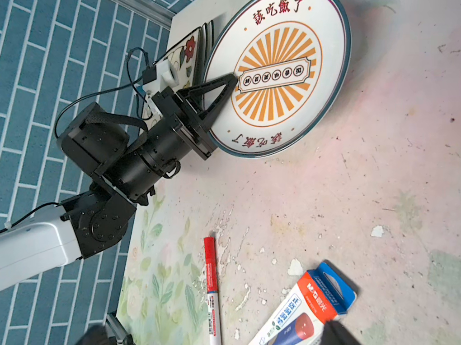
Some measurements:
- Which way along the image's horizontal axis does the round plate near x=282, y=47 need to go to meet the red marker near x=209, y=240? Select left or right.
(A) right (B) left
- B
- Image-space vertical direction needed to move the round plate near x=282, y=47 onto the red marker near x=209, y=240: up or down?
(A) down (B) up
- A
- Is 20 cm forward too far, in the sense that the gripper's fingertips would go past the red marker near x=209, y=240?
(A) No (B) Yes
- A
